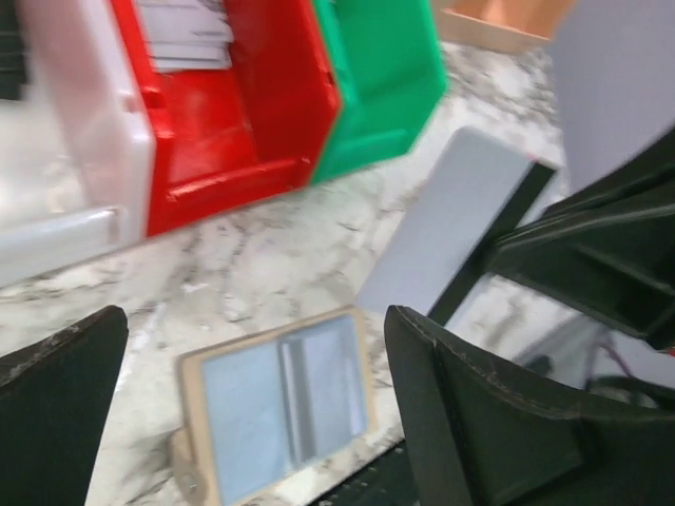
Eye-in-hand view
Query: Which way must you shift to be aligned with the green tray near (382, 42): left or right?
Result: Right.
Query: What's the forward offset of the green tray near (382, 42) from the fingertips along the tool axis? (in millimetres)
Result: Approximately 270 millimetres.
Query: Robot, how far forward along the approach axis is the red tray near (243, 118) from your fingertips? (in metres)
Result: Close to 0.19 metres.
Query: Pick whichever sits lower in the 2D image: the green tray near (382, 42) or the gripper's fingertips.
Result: The gripper's fingertips are lower in the 2D image.
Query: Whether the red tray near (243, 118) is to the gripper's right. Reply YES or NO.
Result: NO.
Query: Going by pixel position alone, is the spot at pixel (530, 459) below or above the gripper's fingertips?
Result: In the 2D image, the spot at pixel (530, 459) is below the gripper's fingertips.
